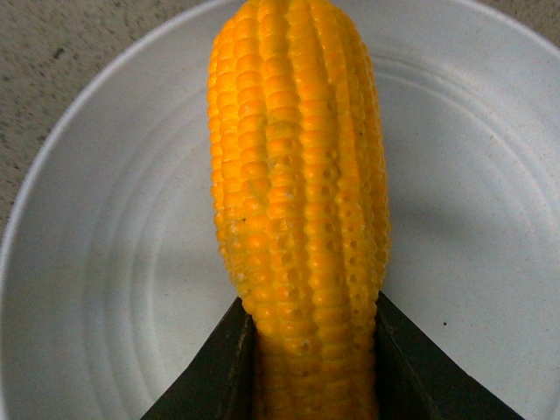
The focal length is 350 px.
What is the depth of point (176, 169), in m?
0.128
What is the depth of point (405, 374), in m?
0.069
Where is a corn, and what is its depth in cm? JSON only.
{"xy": [300, 178], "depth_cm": 7.8}
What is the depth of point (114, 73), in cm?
11.0
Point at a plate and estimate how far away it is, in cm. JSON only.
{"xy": [117, 289], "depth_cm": 12.2}
